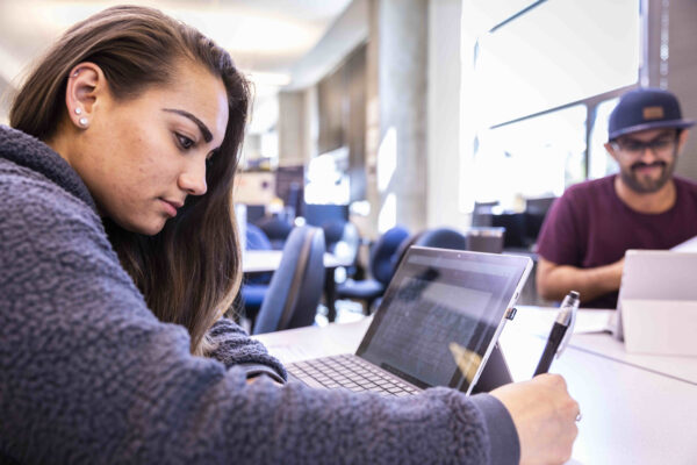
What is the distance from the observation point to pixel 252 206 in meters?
5.01

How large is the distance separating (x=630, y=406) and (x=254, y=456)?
0.59 meters

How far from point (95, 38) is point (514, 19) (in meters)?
1.71

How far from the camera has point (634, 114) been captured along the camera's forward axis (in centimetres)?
168

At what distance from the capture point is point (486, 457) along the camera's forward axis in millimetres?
382

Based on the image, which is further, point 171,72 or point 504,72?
point 504,72

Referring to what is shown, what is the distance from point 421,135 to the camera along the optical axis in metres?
5.23

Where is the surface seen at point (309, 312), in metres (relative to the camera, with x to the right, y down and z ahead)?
(-0.13, 0.27, 1.63)

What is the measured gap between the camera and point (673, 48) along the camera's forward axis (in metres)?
2.26

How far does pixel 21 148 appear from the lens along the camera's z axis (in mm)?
454

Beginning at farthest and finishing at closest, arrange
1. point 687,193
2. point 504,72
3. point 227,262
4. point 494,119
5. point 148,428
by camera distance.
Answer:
point 494,119
point 504,72
point 687,193
point 227,262
point 148,428

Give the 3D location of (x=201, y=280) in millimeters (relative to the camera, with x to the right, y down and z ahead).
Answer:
(-276, 90, 898)

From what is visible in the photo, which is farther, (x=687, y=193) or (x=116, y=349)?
(x=687, y=193)

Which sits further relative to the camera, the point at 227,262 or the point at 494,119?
the point at 494,119

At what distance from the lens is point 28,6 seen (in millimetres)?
5496

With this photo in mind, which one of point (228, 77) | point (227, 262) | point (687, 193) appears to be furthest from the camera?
point (687, 193)

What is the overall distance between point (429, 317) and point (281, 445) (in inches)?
17.8

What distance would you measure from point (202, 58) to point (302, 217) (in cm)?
468

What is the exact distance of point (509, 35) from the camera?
214 centimetres

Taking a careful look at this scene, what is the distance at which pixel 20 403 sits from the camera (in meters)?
0.33

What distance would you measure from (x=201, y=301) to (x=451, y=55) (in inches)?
172

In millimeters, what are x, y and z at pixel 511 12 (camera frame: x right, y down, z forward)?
(603, -813, 1770)

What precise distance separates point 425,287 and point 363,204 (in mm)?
5945
